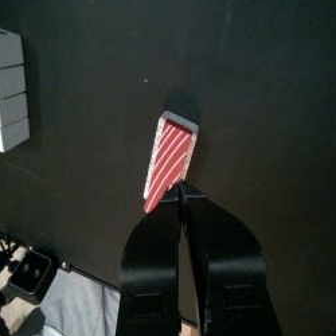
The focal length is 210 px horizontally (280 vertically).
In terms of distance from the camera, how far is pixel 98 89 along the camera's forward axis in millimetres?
238

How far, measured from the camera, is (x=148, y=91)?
0.729 ft

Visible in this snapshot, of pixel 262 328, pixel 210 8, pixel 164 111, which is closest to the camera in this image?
pixel 262 328

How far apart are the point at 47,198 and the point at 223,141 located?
0.897ft

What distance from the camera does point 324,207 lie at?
0.211 m

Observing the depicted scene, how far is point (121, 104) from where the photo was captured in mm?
236

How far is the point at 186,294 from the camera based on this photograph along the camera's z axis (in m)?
0.314

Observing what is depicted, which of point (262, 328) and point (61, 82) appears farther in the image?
point (61, 82)

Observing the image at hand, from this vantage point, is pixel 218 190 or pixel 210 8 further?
pixel 218 190

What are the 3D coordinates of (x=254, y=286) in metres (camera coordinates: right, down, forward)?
(0.030, 0.030, 0.071)

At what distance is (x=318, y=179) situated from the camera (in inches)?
8.03

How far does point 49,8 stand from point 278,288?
36.1cm

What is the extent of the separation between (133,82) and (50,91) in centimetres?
11.4

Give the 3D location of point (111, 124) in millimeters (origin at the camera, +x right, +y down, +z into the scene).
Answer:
(-67, -39, 249)

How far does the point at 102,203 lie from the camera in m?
0.297

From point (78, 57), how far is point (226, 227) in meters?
0.220

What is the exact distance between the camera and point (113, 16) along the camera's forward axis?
207 mm

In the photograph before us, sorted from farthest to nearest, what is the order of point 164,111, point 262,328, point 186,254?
point 186,254 → point 164,111 → point 262,328

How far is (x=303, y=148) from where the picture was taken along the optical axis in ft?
0.650

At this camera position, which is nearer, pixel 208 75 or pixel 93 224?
pixel 208 75

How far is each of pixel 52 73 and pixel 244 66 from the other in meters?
0.215

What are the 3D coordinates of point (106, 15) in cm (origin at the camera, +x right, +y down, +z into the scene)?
(-6.1, -11.4, 20.9)

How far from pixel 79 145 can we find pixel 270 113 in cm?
22.5
